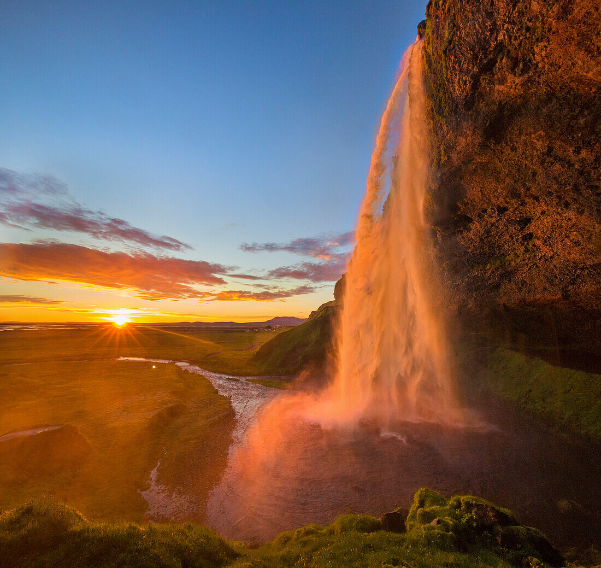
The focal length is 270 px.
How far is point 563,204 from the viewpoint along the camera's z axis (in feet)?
38.5

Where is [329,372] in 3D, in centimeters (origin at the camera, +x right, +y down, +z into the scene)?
(415, 1279, 3900)

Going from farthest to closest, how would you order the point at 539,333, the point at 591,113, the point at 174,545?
1. the point at 539,333
2. the point at 591,113
3. the point at 174,545

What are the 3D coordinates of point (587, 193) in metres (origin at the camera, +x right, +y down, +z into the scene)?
(11.62, -3.65, 10.94)

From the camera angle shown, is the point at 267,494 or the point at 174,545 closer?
the point at 174,545

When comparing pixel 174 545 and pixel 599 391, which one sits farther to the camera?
pixel 599 391

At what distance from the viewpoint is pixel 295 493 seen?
560 inches

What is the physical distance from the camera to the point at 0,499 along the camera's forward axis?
40.5ft

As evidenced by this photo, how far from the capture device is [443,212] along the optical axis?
1725cm

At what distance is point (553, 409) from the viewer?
825 inches

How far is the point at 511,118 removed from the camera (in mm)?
11594

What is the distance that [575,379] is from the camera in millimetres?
21359

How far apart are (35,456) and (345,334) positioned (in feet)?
86.3

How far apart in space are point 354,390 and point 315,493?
15.0 meters

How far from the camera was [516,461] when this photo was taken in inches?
625

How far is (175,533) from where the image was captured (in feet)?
27.7

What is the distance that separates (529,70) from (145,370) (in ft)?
184

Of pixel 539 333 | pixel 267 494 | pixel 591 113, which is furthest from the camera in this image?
pixel 539 333

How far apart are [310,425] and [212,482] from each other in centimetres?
926

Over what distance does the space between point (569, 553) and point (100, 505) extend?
19376 millimetres

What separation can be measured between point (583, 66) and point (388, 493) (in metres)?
19.1

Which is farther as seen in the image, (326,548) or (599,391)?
(599,391)

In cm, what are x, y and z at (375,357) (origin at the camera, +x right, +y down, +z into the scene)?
(771, 763, 2791)
